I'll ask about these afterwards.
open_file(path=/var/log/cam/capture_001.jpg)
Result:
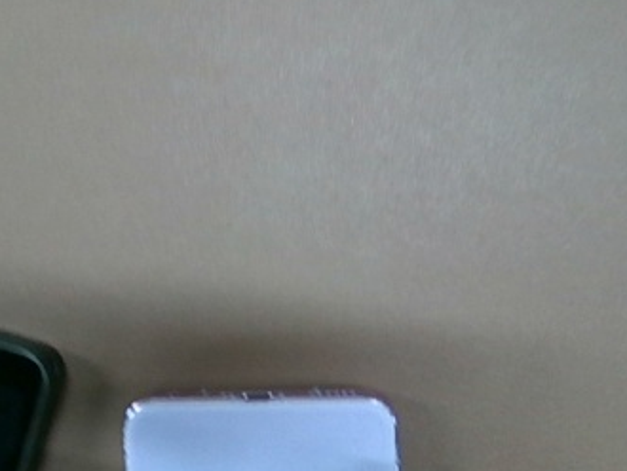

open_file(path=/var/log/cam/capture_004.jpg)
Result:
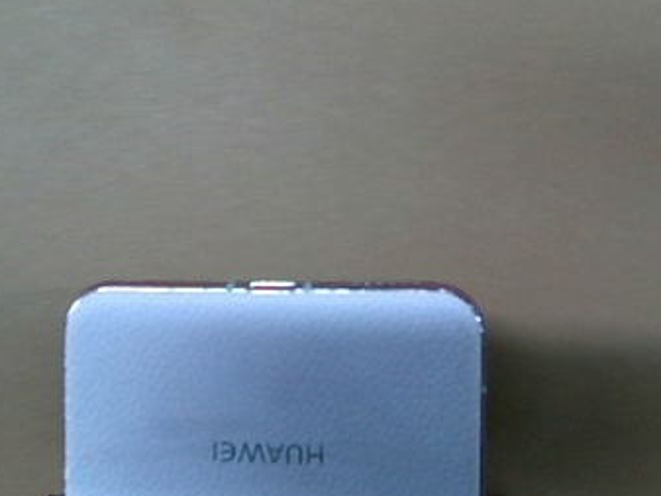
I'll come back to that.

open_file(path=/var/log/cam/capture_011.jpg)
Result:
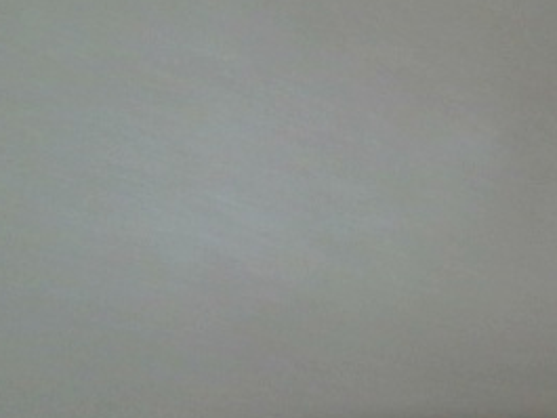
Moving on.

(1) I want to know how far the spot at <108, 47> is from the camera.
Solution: Approximately 0.266 metres.
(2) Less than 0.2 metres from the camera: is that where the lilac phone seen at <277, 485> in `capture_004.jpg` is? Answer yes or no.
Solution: yes
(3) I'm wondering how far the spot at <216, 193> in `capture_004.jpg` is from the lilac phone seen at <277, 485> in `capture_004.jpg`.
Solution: Roughly 0.072 metres in a straight line.
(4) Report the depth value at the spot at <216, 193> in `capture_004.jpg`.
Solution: The spot at <216, 193> in `capture_004.jpg` sits about 0.179 metres away.
